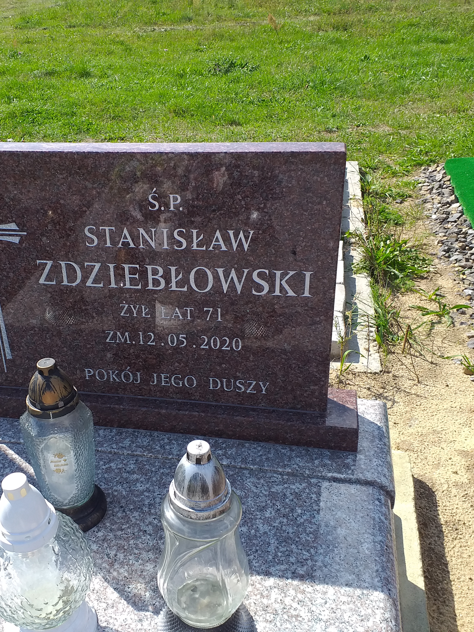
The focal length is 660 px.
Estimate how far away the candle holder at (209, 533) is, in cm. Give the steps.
Edge pixels: (202, 439), (202, 627)
True size ≈ 26.7 cm
Size in the image = 627 − 439 = 188 px
Distance = focal length × true size / size in the image = 660 × 26.7 / 188 = 93.7 cm
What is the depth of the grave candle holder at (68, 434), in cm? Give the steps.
Edge pixels: (49, 357), (84, 531)
True size ≈ 31.8 cm
Size in the image = √((84 − 49)² + (531 − 357)²) = 177 px
Distance = focal length × true size / size in the image = 660 × 31.8 / 177 = 118.6 cm
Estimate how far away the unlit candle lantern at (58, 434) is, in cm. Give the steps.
Edge pixels: (42, 358), (82, 530)
True size ≈ 31.7 cm
Size in the image = √((82 − 42)² + (530 − 358)²) = 177 px
Distance = focal length × true size / size in the image = 660 × 31.7 / 177 = 118.2 cm
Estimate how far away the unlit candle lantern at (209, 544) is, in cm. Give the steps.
Edge pixels: (204, 440), (203, 627)
True size ≈ 26.6 cm
Size in the image = √((204 − 203)² + (627 − 440)²) = 187 px
Distance = focal length × true size / size in the image = 660 × 26.6 / 187 = 93.9 cm
